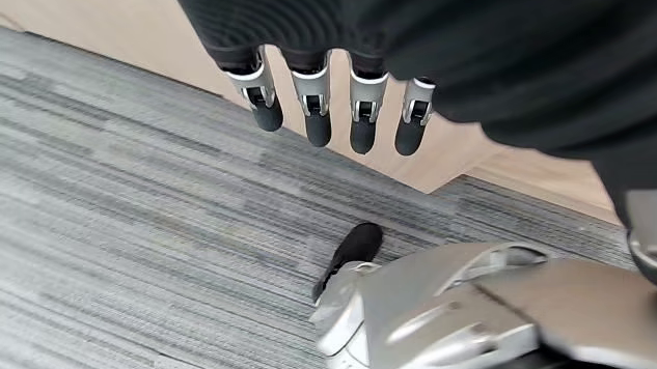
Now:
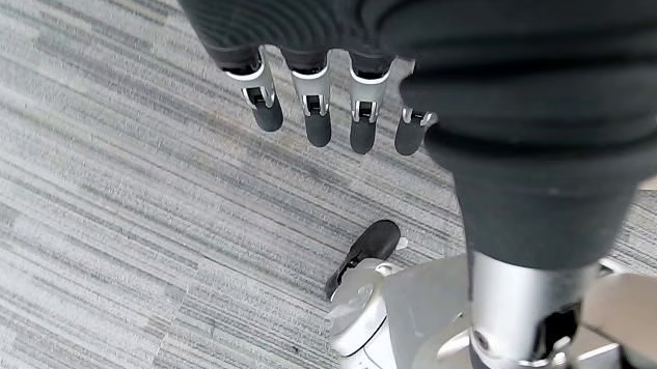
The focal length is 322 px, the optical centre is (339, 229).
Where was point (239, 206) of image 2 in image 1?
[189, 300]
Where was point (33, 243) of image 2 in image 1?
[4, 352]
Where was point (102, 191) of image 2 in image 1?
[60, 297]
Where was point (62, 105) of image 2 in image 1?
[16, 218]
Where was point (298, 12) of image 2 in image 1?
on the gripper
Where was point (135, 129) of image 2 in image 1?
[84, 234]
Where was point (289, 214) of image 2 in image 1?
[237, 302]
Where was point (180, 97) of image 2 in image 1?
[123, 200]
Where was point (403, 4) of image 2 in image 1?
on the gripper
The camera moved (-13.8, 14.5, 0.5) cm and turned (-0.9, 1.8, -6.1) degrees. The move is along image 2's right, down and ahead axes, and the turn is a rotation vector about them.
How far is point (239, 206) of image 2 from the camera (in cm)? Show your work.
Match in image 1: (189, 300)
Lens distortion: small
With the camera's turn undone = (189, 300) rotated by (0.9, -1.8, 6.1) degrees = (170, 279)
Shift in y = 279 − 206 = 73 px
Pixels from centre = 279 − 229 = 50 px
Depth = (focal length × move down − pixels from centre × move ahead) ÷ shift = (322 × 14.5 − 50 × 0.5) ÷ 73 = (4669 − 25) ÷ 73 = 4644 ÷ 73 = 63.6 cm
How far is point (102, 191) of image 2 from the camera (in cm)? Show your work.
Match in image 1: (60, 297)
Lens distortion: small
With the camera's turn undone = (60, 297) rotated by (0.9, -1.8, 6.1) degrees = (37, 262)
Shift in y = 262 − 191 = 71 px
Pixels from centre = 262 − 229 = 33 px
Depth = (focal length × move down − pixels from centre × move ahead) ÷ shift = (322 × 14.5 − 33 × 0.5) ÷ 71 = (4669 − 16.5) ÷ 71 = 4652.5 ÷ 71 = 65.5 cm
